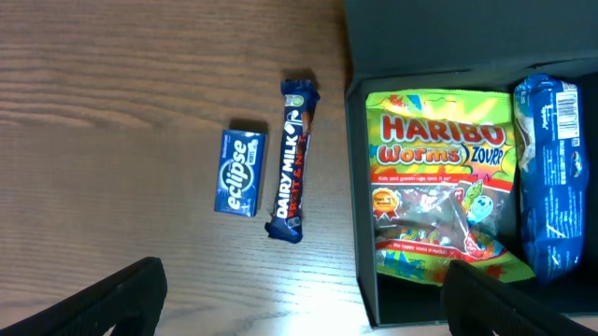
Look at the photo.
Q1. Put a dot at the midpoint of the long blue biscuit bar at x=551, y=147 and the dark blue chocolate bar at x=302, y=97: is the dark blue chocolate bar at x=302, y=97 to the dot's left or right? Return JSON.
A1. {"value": "left"}

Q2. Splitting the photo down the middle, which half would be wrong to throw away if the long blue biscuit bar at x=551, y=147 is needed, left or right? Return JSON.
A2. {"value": "right"}

